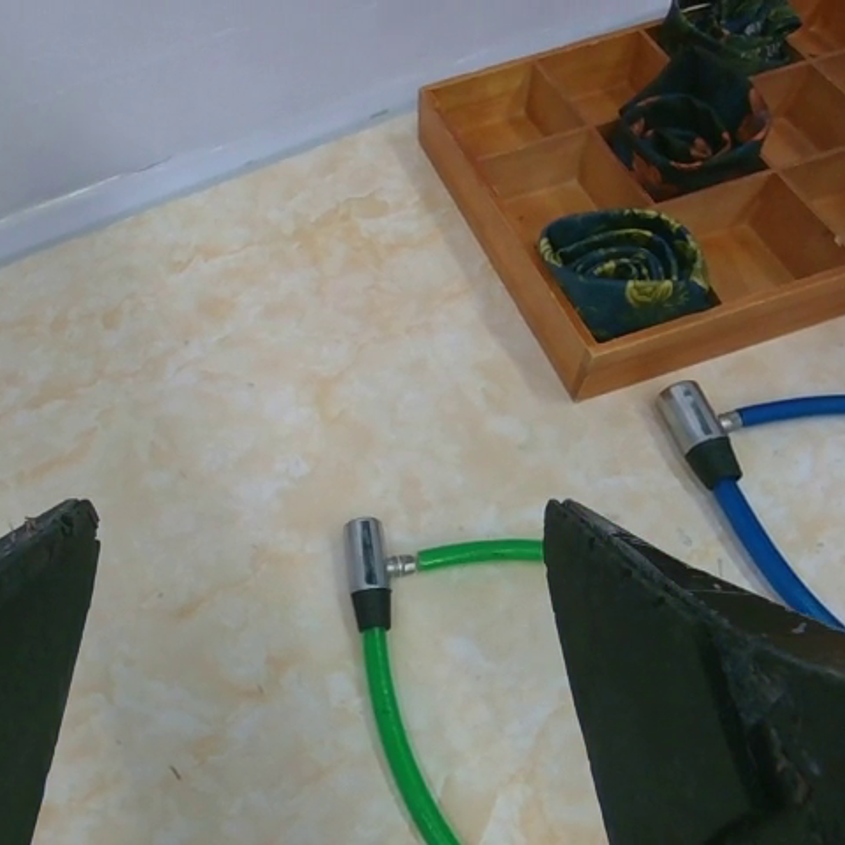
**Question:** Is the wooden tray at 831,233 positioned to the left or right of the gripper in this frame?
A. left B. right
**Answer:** B

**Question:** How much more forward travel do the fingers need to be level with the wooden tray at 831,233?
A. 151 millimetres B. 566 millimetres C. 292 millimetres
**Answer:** C

